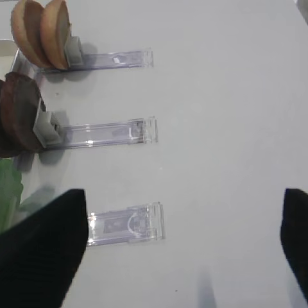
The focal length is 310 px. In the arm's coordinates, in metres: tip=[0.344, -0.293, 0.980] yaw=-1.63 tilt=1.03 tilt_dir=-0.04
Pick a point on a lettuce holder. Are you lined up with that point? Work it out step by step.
Lettuce holder: at (126, 225)
Spot straight below the gripper: (189, 305)
Offset right in the picture ≈ -0.062 m
Offset up in the picture ≈ 0.071 m
Picture right, in the arm's axes = (cos(yaw), sin(yaw)) = (cos(-1.63), sin(-1.63)) = (-0.059, -0.998)
Picture up, in the arm's axes = (-sin(yaw), cos(yaw)) = (0.998, -0.059)
Move = offset right × picture right + offset up × picture up = -0.062 × (-0.059, -0.998) + 0.071 × (0.998, -0.059) = (0.075, 0.058) m
Target = tip + move = (0.344, -0.293) + (0.075, 0.058) = (0.419, -0.235) m
Length of the move = √(0.075² + 0.058²) = 0.095 m
Lined up (within 0.02 m)? 0.095 ≥ 0.02, so no
